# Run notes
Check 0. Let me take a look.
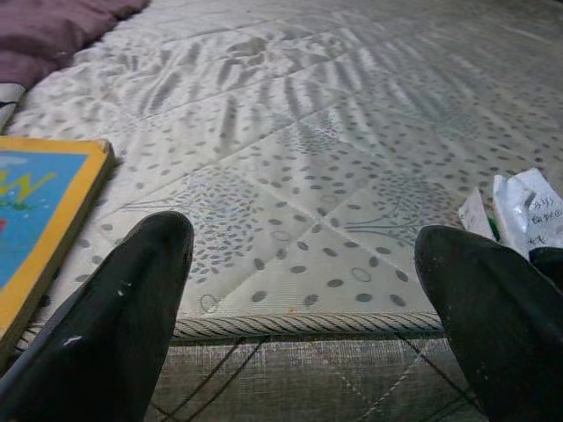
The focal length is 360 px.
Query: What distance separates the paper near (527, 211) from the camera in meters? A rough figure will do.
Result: 0.21
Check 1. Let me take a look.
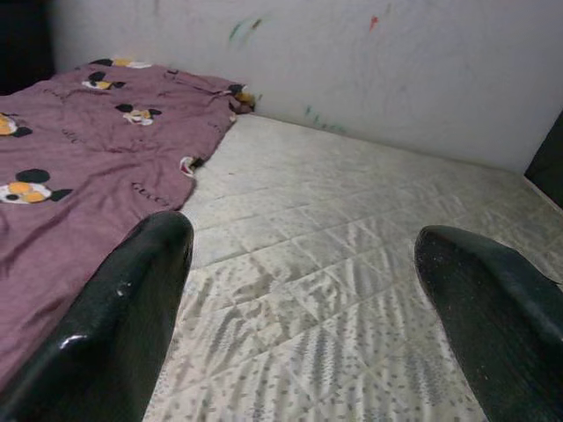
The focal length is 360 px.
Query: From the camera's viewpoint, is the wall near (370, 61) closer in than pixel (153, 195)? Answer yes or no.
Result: No
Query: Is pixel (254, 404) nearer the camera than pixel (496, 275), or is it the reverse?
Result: pixel (496, 275)
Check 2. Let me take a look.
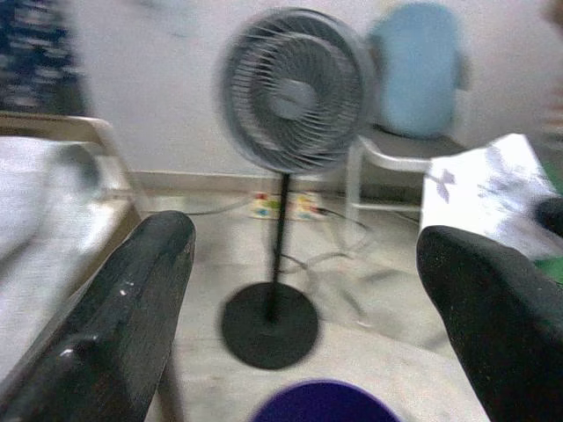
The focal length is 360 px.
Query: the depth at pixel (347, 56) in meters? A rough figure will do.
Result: 0.53
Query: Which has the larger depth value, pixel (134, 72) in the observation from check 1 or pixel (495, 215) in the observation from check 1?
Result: pixel (134, 72) in the observation from check 1
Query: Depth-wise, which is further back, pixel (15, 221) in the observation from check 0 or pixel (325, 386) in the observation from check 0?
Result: pixel (15, 221) in the observation from check 0
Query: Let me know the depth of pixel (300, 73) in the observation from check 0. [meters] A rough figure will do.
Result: 0.44
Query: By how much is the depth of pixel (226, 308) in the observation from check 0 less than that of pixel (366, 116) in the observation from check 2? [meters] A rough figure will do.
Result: 0.38
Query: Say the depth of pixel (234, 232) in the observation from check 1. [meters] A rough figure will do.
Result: 0.69
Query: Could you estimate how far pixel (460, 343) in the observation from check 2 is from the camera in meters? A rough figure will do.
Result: 0.08
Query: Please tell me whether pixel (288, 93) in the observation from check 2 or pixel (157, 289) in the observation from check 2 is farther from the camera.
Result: pixel (288, 93) in the observation from check 2
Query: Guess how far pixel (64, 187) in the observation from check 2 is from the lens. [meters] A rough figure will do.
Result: 0.22
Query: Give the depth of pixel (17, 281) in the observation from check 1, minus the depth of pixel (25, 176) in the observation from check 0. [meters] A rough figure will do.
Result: 0.25
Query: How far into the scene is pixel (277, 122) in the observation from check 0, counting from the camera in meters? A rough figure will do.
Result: 0.33
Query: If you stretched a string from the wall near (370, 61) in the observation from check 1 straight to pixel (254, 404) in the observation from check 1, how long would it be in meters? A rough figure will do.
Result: 1.10
